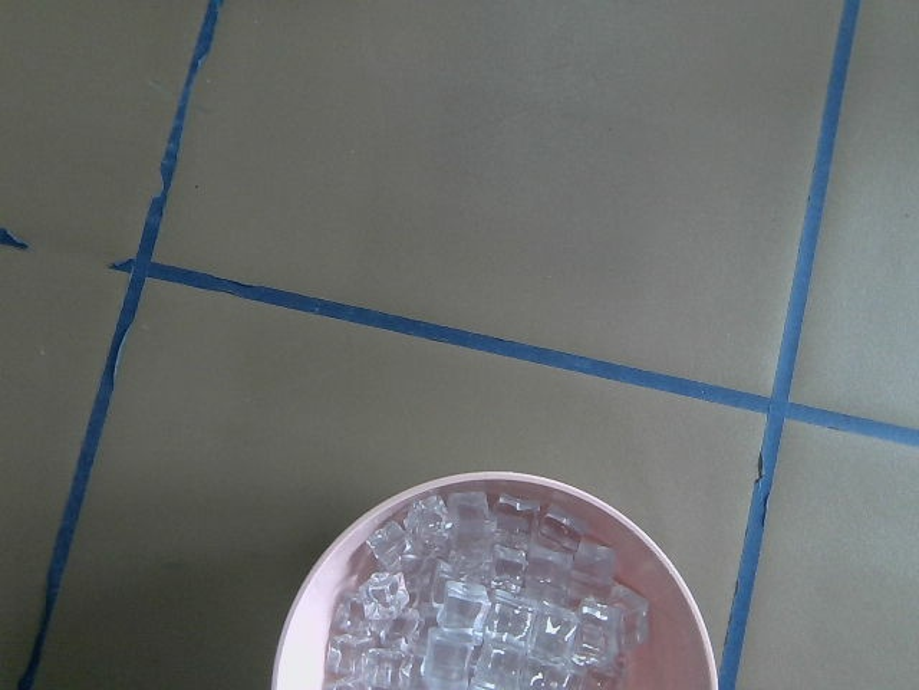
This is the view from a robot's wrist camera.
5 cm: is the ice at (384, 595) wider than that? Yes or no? No
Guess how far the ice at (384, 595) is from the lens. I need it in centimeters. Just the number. 35.0
